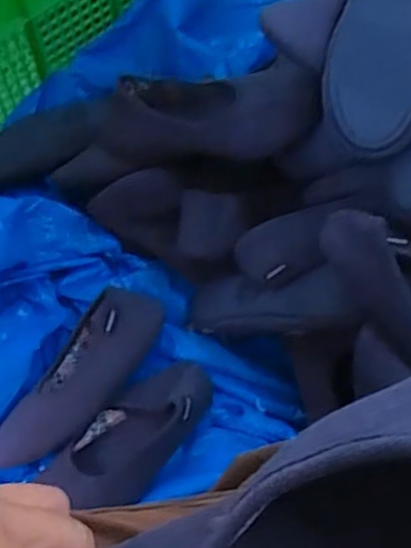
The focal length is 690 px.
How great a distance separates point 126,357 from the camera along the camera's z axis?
76.1 centimetres

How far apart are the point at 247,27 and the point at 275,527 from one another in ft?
3.10

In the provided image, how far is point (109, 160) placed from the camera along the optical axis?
2.789 ft

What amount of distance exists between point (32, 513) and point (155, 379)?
53.6cm

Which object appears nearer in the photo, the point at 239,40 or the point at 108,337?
the point at 108,337

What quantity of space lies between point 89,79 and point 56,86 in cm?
4.9

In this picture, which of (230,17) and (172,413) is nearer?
(172,413)

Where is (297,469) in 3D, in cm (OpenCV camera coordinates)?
(3.0, 6.4, 22.2)

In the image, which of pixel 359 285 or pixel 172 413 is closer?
pixel 359 285

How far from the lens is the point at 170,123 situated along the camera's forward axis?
799 millimetres

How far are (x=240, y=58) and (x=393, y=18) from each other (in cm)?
46.4

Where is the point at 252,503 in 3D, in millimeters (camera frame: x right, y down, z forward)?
(16, 77, 225)

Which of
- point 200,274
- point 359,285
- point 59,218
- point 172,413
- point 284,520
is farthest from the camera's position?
point 59,218

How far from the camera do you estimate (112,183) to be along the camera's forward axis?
0.83m

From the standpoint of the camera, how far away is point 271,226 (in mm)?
754

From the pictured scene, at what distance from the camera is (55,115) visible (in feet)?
3.12

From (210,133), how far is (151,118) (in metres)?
0.08

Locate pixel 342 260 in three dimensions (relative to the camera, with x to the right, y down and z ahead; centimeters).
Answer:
(12.7, -1.2, 64.3)

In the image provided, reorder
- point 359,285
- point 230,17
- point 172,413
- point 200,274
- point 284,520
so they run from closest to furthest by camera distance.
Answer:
point 284,520
point 359,285
point 172,413
point 200,274
point 230,17

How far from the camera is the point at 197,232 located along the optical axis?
0.79 metres

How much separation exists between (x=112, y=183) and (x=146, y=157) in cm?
5.1

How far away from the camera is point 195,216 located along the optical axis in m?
0.80

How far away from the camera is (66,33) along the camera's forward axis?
1.01 meters
